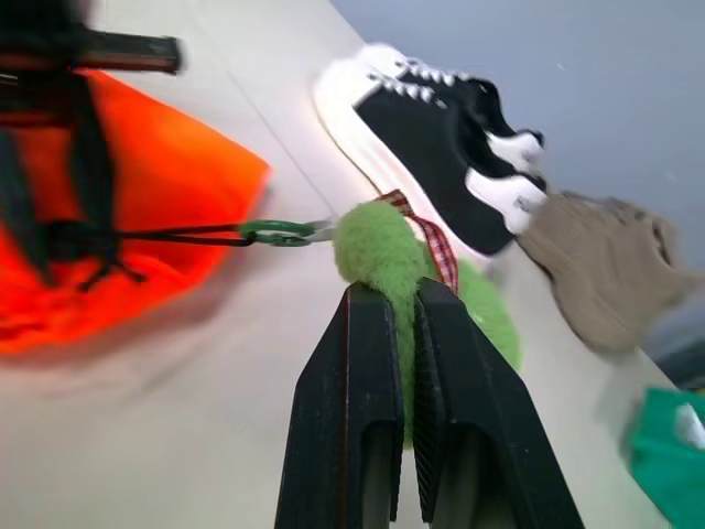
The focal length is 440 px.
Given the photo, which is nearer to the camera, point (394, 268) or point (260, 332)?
point (394, 268)

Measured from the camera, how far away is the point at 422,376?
7.0 centimetres

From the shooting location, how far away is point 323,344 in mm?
72

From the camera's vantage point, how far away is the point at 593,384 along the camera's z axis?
1.401ft

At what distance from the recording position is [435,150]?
0.356m

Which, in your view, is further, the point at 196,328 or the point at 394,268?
the point at 196,328

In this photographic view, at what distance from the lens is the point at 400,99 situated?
14.88 inches

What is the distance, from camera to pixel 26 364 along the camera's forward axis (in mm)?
157

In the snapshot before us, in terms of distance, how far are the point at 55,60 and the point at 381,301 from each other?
0.476ft

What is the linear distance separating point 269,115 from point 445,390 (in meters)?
0.363

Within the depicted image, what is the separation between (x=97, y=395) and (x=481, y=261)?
0.306 meters

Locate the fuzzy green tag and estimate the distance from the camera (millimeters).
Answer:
[379, 255], 82 millimeters

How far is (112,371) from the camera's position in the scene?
172 mm

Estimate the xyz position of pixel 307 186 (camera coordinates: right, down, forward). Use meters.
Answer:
(-0.032, -0.061, 0.346)

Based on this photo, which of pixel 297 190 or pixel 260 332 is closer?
pixel 260 332

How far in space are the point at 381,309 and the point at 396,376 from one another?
0.054 feet

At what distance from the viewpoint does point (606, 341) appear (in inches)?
18.57

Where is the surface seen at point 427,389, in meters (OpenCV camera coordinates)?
(0.012, 0.019, 0.066)
